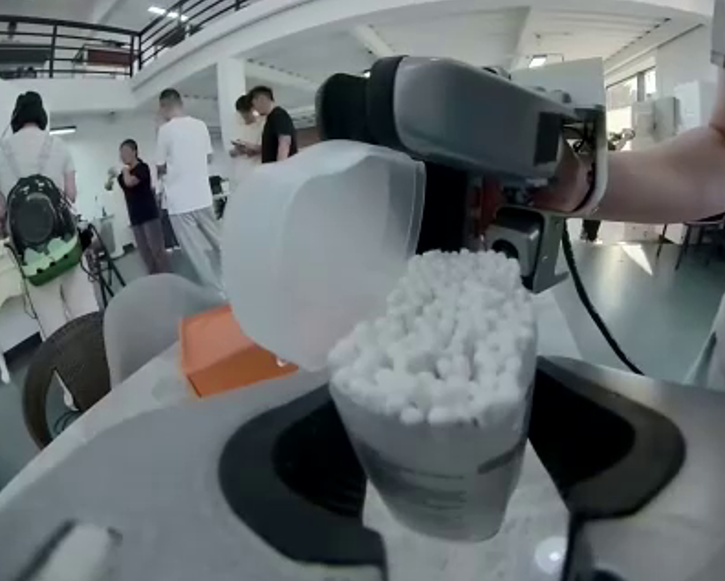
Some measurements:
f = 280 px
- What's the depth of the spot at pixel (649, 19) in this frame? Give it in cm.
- From the viewpoint of this photo, the spot at pixel (649, 19) is 95.7 cm away.
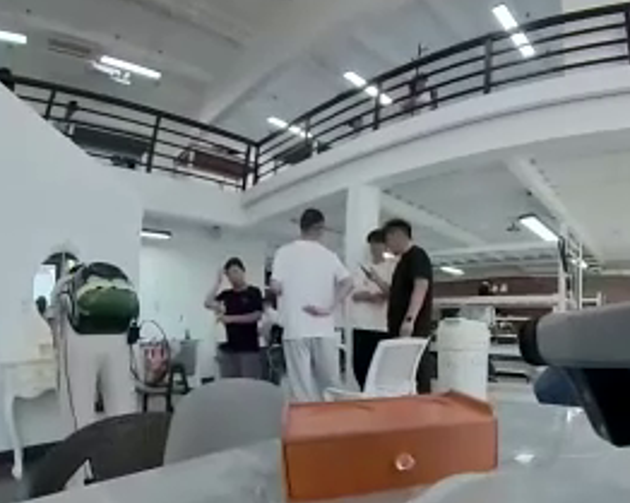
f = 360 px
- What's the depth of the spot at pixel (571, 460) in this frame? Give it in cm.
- From the viewpoint of this photo, the spot at pixel (571, 460) is 31.9 cm away.
